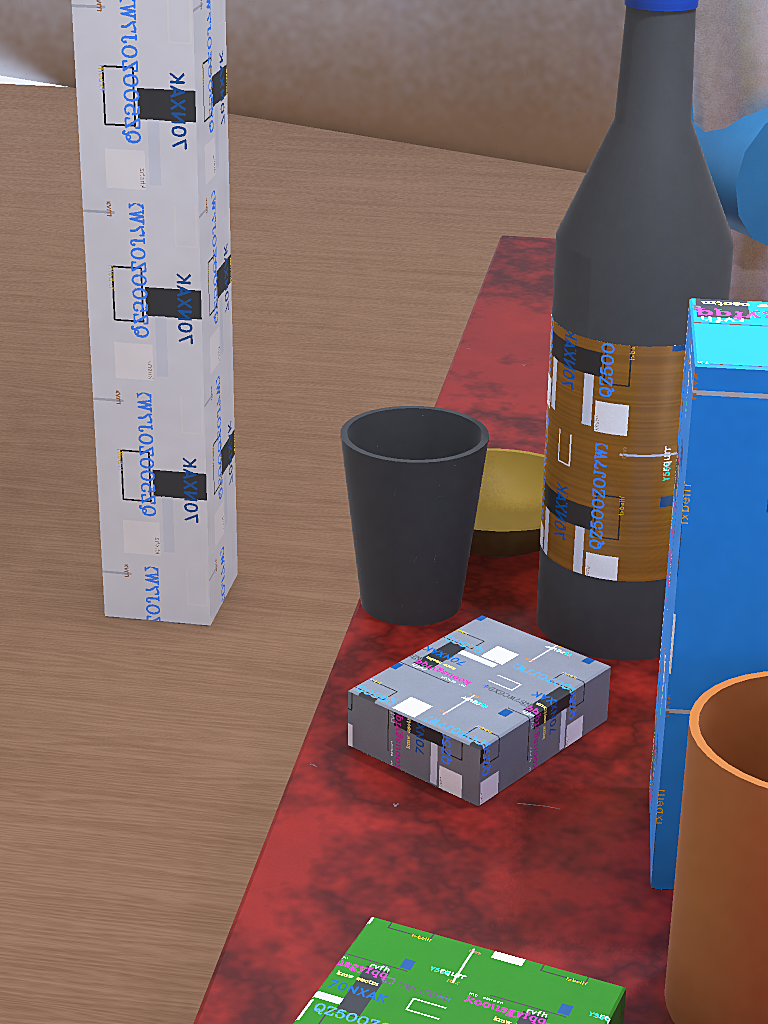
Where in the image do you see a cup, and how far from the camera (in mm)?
(413, 508), 866 mm

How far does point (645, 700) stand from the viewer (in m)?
0.84

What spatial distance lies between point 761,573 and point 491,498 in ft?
1.21

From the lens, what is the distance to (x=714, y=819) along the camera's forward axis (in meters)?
0.60

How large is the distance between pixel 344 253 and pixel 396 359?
633 millimetres

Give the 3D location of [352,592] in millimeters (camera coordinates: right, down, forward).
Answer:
(-42, 108, 2581)

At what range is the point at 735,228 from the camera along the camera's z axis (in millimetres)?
1126

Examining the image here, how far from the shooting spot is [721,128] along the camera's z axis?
111.3cm

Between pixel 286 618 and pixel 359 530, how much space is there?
1632 mm

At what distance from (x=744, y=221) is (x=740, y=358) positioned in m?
0.50

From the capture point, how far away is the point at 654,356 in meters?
0.81

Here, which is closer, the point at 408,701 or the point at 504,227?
the point at 408,701

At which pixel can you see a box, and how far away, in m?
(478, 708), 0.778 m

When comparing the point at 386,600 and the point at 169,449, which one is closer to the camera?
the point at 386,600

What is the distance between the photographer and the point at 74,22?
86.04 inches

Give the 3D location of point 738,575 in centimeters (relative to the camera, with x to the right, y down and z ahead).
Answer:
(12.1, 2.2, 65.7)

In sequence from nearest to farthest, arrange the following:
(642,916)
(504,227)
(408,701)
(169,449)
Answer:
(642,916)
(408,701)
(169,449)
(504,227)

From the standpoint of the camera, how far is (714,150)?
3.652 ft

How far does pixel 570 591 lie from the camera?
868 millimetres
